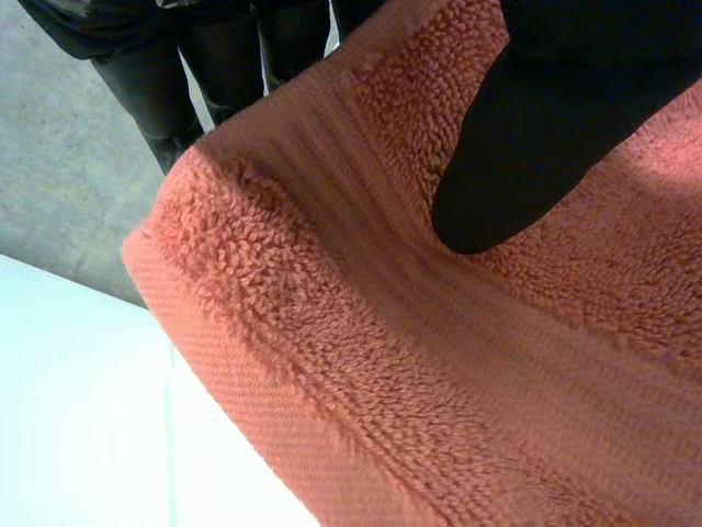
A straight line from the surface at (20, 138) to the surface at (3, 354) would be 26.8 cm long.
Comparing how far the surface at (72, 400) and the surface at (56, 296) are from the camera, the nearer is the surface at (72, 400).
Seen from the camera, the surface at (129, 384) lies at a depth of 45.1 cm.
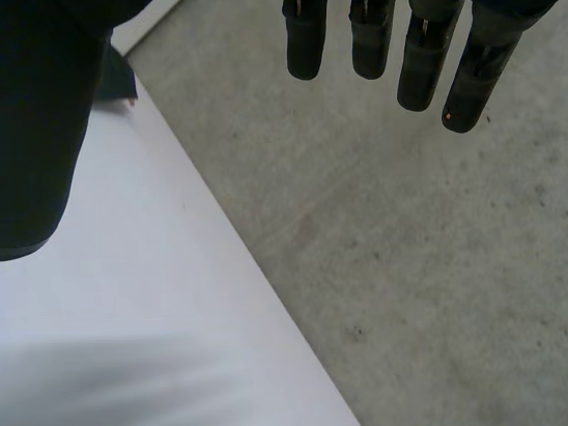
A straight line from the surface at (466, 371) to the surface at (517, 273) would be 15.1 cm long.
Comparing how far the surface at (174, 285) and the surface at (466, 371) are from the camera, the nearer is the surface at (174, 285).
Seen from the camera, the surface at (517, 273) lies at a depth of 54.6 cm.
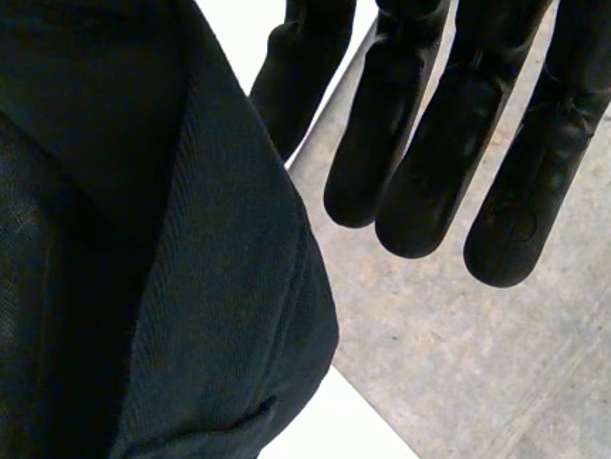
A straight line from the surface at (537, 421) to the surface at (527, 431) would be 1.7 cm long.
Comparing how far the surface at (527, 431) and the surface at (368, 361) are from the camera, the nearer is the surface at (527, 431).
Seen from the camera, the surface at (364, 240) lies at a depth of 87.3 cm.
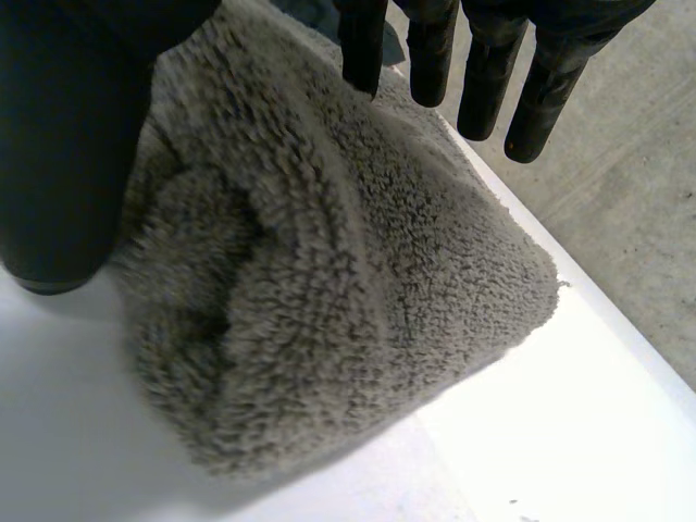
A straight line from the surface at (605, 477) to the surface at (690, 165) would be 49.7 cm long.
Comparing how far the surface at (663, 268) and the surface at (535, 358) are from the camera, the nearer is the surface at (535, 358).
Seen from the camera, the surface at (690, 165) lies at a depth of 52.9 cm.
